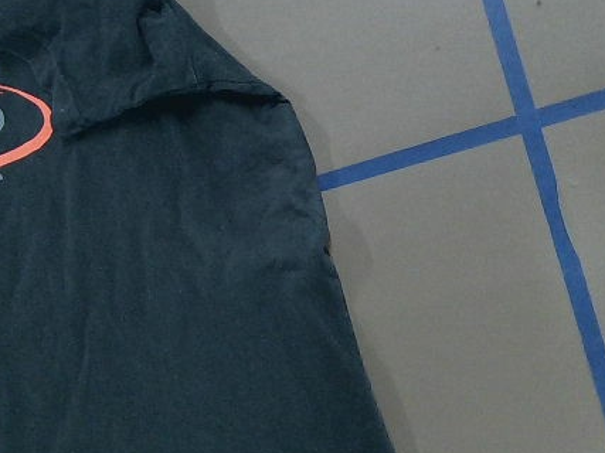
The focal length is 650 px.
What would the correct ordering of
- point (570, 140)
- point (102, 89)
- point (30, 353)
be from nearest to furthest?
point (570, 140) → point (102, 89) → point (30, 353)

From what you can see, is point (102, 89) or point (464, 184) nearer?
point (464, 184)

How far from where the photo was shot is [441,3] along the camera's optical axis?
0.348 meters

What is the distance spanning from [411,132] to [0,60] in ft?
0.918

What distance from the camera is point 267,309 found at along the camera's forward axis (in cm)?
37.8

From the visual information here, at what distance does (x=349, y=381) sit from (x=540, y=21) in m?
0.215

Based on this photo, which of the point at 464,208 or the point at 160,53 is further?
the point at 160,53

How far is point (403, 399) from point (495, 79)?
0.179 meters

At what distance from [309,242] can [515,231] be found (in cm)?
10.8

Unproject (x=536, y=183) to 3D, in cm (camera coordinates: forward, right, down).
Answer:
(33.8, 12.0, -2.2)

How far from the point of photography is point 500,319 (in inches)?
13.65

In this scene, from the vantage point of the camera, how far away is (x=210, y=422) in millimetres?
395

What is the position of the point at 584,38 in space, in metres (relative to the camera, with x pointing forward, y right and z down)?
(0.329, 0.141, -0.094)

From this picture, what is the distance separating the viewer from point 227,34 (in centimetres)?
38.4

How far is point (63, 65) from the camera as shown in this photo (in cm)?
40.5

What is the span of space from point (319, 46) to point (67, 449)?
30.0cm

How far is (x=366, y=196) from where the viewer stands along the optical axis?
36.5cm

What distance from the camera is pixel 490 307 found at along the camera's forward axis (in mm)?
348

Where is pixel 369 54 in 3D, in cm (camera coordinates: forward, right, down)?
(36.0, 3.7, -9.5)

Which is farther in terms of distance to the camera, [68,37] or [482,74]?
[68,37]

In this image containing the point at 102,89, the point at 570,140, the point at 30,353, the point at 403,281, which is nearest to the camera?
the point at 570,140

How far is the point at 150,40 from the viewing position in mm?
376

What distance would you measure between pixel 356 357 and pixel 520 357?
0.085 metres
